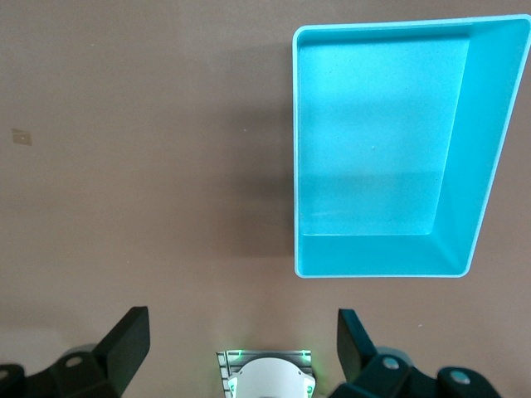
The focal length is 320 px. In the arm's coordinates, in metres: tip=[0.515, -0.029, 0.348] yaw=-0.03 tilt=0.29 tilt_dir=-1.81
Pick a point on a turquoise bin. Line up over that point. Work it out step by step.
Turquoise bin: pixel (402, 104)
Spot straight below the gripper: (271, 150)
Offset right in the picture ≈ 0.184 m
Offset up in the picture ≈ 0.069 m
Picture right, in the arm's axes = (cos(yaw), sin(yaw)) = (cos(-0.03), sin(-0.03)) = (1.000, -0.030)
Picture up, in the arm's axes = (-sin(yaw), cos(yaw)) = (0.030, 1.000)
Move = offset right × picture right + offset up × picture up = 0.184 × (1.000, -0.030) + 0.069 × (0.030, 1.000) = (0.186, 0.063) m
Target = tip + move = (0.515, -0.029) + (0.186, 0.063) = (0.701, 0.034) m
Distance to move = √(0.186² + 0.063²) = 0.196 m
Lined up before moving (within 0.02 m)? 0.196 ≥ 0.02, so no
